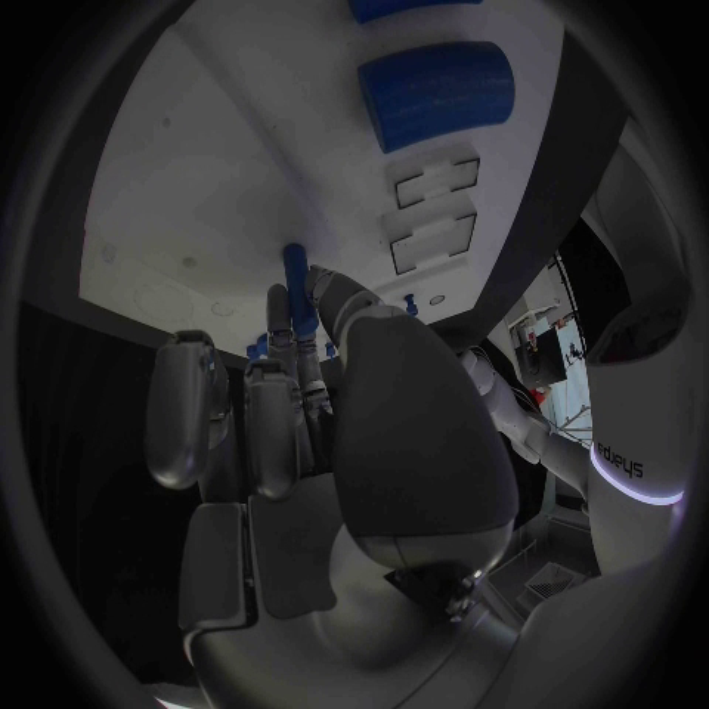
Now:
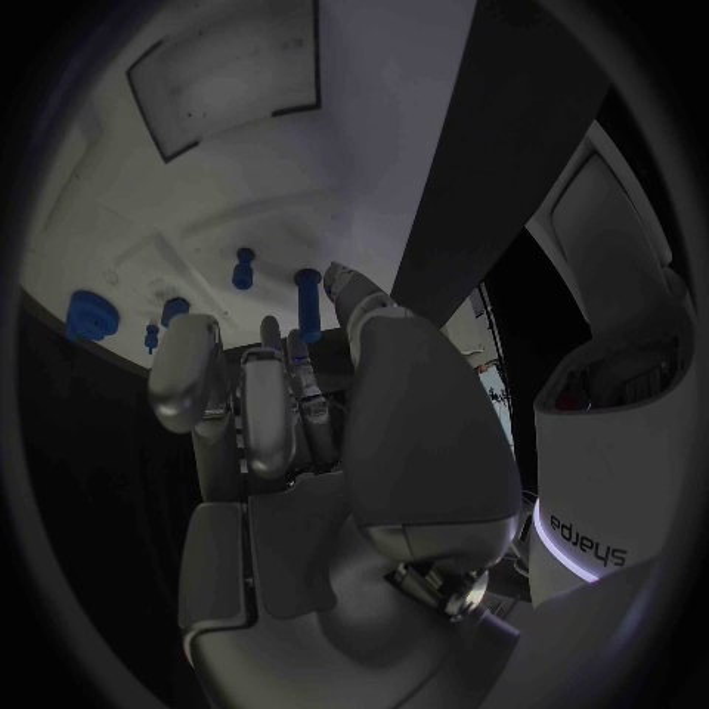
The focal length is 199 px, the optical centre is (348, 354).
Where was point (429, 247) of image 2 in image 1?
[505, 265]
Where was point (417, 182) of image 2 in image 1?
[499, 243]
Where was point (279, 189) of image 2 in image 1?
[433, 266]
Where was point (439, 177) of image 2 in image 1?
[510, 237]
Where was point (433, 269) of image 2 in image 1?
[508, 274]
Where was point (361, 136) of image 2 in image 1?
[474, 237]
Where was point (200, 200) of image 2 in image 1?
[390, 275]
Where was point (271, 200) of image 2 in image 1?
[428, 271]
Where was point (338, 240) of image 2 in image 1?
[457, 278]
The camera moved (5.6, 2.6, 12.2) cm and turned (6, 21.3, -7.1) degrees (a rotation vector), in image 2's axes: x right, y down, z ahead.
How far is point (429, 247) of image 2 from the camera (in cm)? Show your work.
Match in image 1: (505, 265)
Lens distortion: too large to triangulate
Depth ≈ 15.5 cm
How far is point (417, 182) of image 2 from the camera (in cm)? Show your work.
Match in image 1: (499, 243)
Lens distortion: too large to triangulate
Depth ≈ 10.2 cm
